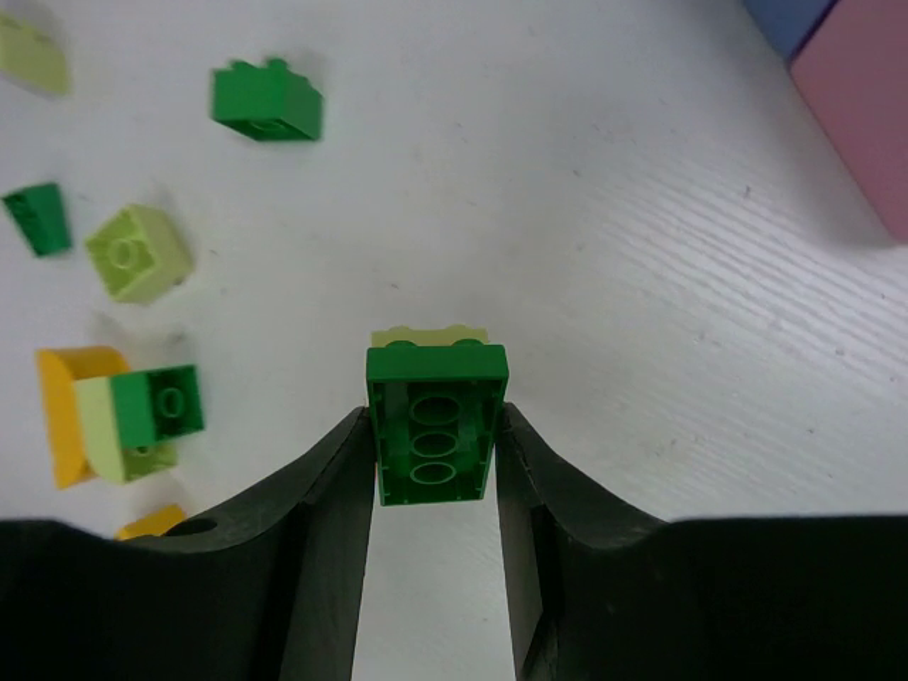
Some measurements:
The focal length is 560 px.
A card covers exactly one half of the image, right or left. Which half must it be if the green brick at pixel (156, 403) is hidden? left
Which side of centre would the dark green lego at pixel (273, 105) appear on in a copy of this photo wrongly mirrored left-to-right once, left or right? right
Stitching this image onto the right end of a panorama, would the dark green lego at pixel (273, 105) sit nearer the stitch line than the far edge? yes
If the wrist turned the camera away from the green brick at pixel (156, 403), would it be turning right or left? right
